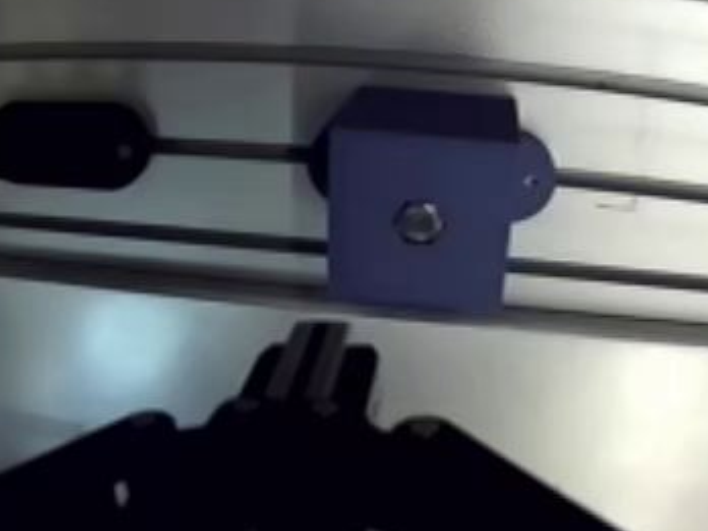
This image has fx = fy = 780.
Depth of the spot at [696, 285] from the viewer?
15.0 in
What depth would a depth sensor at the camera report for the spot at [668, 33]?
12.7 in
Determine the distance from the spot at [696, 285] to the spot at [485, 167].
6.4 in
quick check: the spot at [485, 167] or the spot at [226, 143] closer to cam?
the spot at [485, 167]
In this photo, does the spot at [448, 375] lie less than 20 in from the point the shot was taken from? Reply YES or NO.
YES
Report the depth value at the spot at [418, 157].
11.8 in
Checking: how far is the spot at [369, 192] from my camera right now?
12.2 in
